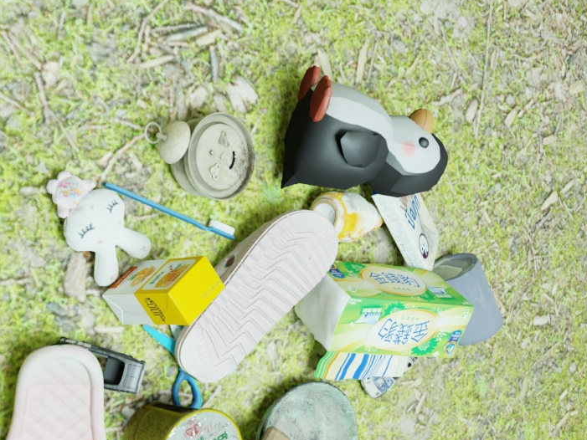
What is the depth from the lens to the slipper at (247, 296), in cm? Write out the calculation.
Opposite edges: (322, 215), (178, 364)
Real size parallel to the image plane ≈ 23.6 cm
Size in the image = √((322 - 178)² + (364 - 215)²) = 207 px
Focal length ≈ 770 px
Distance from the camera = focal length × real size / size in the image = 770 × 23.6 / 207 = 87.8 cm
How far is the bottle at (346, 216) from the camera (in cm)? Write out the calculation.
Opposite edges: (327, 191), (365, 234)
Real size parallel to the image plane ≈ 7.1 cm
Size in the image = √((365 - 327)² + (234 - 191)²) = 57 px
Distance from the camera = focal length × real size / size in the image = 770 × 7.1 / 57 = 95.9 cm
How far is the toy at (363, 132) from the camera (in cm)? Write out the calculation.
Opposite edges: (282, 154), (447, 154)
Real size parallel to the image plane ≈ 19.2 cm
Size in the image = 447 - 282 = 165 px
Distance from the camera = focal length × real size / size in the image = 770 × 19.2 / 165 = 89.6 cm
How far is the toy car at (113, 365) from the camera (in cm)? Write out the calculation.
Opposite edges: (57, 344), (144, 369)
Real size parallel to the image plane ≈ 9.2 cm
Size in the image = √((144 - 57)² + (369 - 344)²) = 91 px
Distance from the camera = focal length × real size / size in the image = 770 × 9.2 / 91 = 77.8 cm
